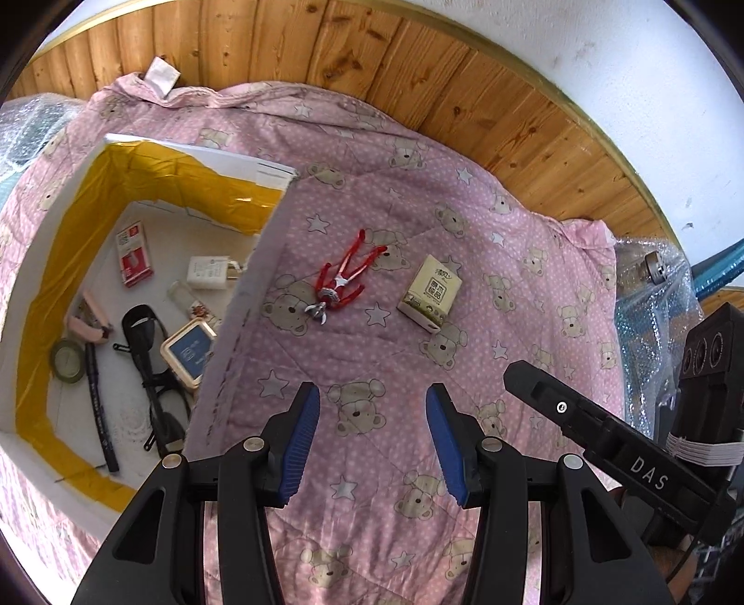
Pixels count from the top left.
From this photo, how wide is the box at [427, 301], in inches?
Something like 2.1 inches.

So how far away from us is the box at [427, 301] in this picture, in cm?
Around 30.8 centimetres.

